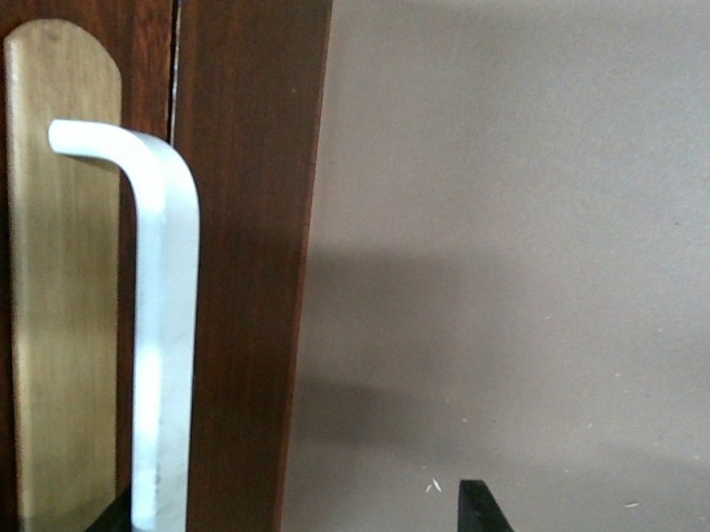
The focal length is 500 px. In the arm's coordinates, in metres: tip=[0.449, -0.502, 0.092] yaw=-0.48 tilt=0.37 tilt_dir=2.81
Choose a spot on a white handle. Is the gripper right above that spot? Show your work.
White handle: at (158, 174)
Where the gripper would land: (392, 411)
Gap right in the picture ≈ -0.004 m
Gap up in the picture ≈ 0.099 m
Picture right, in the arm's axes = (cos(yaw), sin(yaw)) = (cos(-0.48), sin(-0.48)) = (0.887, -0.462)
Picture up, in the arm's axes = (-sin(yaw), cos(yaw)) = (0.462, 0.887)
Move = gap right × picture right + gap up × picture up = -0.004 × (0.887, -0.462) + 0.099 × (0.462, 0.887) = (0.042, 0.090) m
Goal = tip + move = (0.449, -0.502) + (0.042, 0.090) = (0.491, -0.412) m
Length of the move = √(0.042² + 0.090²) = 0.099 m
Lined up (within 0.02 m)? 0.099 ≥ 0.02, so no
